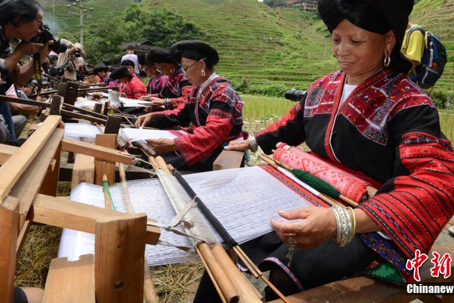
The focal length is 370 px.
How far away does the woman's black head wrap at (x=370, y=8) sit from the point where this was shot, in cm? ~113.6cm
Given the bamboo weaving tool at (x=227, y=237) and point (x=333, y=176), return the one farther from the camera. point (x=333, y=176)
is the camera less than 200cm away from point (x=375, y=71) yep
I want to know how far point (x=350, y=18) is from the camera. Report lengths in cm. ~117.1cm
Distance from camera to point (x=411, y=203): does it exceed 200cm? nope
